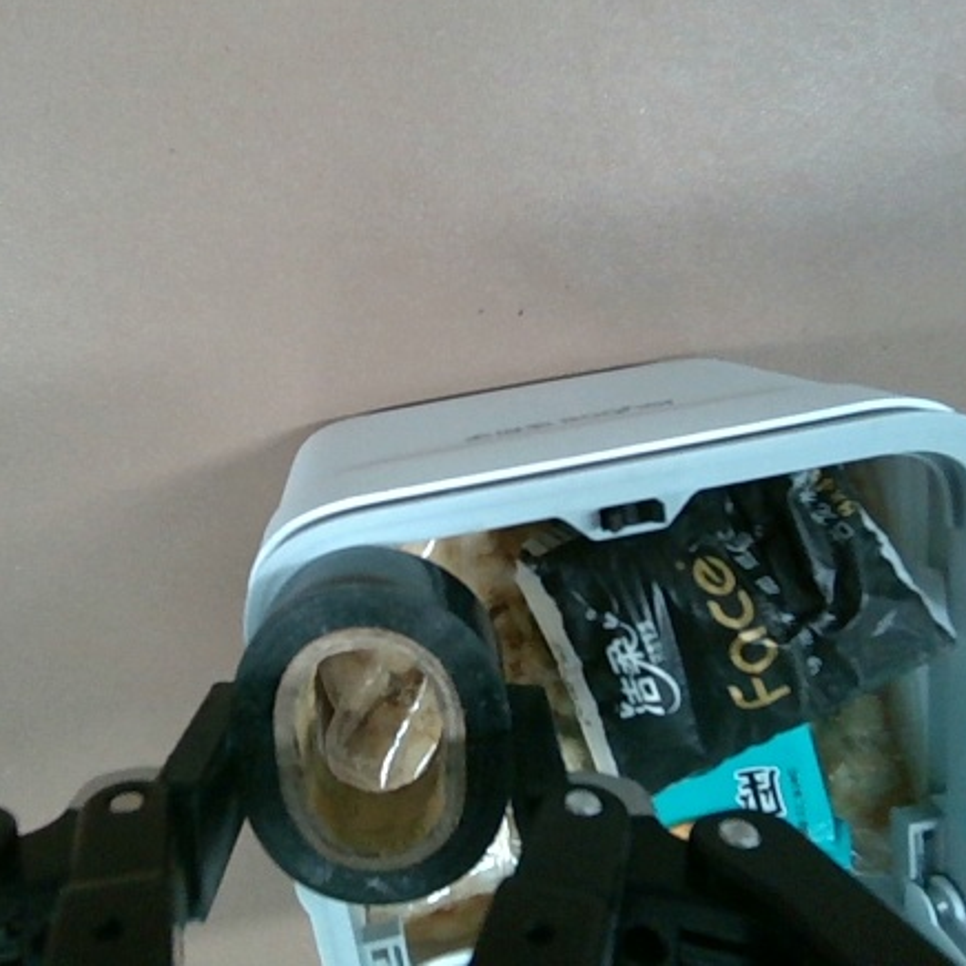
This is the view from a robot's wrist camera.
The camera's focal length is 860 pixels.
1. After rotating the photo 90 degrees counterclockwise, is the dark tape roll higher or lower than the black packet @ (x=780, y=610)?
lower
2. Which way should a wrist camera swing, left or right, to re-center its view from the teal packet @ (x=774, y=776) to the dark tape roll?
left
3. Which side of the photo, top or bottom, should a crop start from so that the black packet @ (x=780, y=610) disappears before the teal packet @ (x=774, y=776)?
top
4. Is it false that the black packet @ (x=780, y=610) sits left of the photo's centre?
yes
